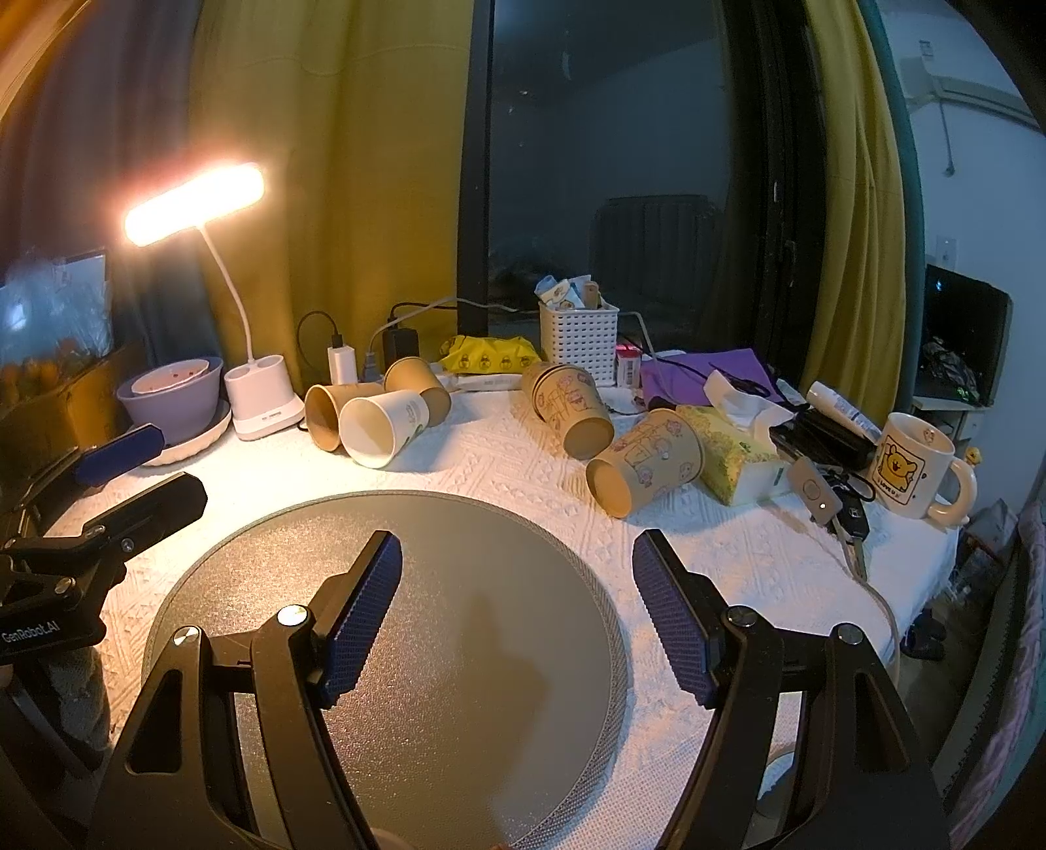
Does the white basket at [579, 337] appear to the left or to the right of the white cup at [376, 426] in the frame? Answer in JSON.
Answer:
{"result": "right"}
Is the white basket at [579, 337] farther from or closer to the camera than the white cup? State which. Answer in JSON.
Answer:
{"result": "farther"}
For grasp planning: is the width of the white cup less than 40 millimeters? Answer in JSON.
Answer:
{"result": false}
